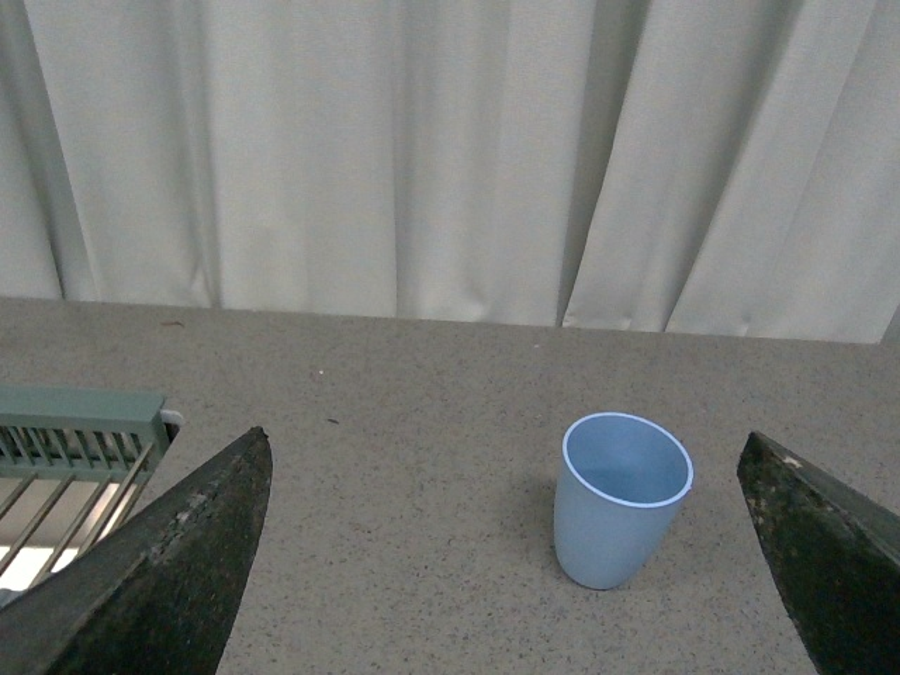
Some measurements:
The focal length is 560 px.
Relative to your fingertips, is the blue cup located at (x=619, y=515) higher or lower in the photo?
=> The blue cup located at (x=619, y=515) is lower in the photo.
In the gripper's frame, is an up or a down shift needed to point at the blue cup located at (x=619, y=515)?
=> It's down.
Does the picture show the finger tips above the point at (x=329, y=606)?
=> Yep.
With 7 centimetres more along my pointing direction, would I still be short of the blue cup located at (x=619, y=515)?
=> yep
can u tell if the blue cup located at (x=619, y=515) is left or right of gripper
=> From what I can see, right.
